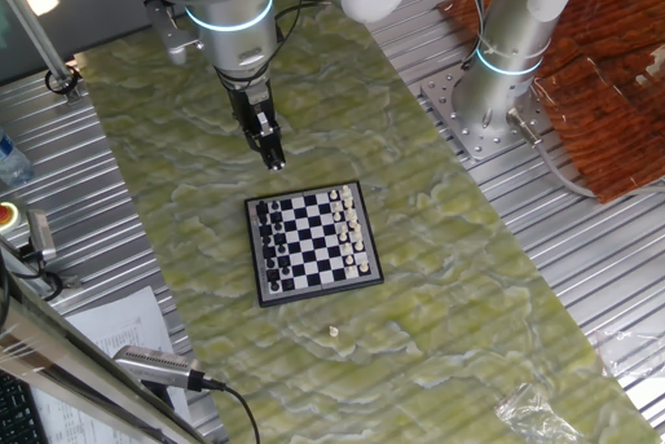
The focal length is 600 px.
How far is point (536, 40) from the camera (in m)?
1.012
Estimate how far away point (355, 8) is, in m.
0.630
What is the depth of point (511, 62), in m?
1.057
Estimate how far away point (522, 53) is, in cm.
103.5
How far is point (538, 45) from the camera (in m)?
1.028
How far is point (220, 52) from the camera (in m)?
0.712
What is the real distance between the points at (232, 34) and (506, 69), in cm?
56.6
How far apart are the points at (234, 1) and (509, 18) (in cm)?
51.7
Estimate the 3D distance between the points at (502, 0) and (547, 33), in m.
0.100
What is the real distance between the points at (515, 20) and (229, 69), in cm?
49.9
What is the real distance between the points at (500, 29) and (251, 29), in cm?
49.2
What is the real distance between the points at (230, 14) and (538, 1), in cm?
50.5
